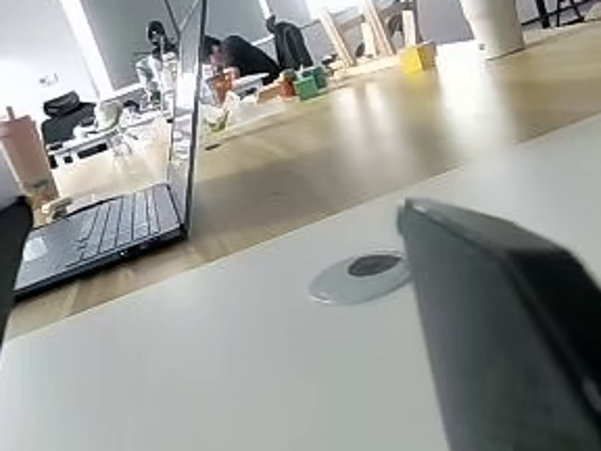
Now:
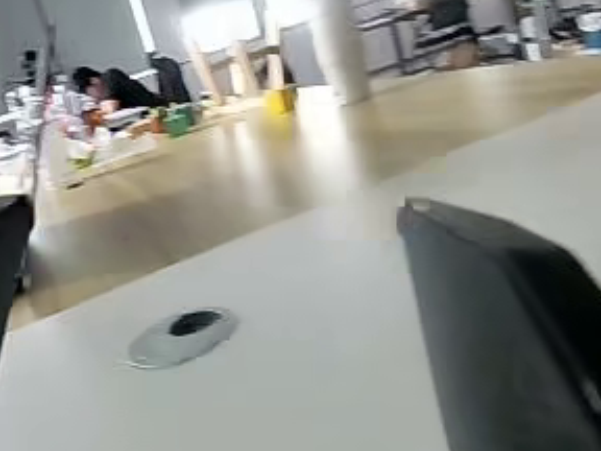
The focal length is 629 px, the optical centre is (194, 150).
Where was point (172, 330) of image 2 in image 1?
[351, 272]
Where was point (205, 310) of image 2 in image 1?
[381, 253]
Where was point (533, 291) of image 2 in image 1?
on the gripper
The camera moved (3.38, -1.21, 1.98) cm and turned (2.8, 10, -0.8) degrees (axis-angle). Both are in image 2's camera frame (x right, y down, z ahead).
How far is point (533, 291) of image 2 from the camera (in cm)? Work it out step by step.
Same point in image 1: it moves with the camera, so can't triangulate
Estimated depth ≈ 5.9 cm
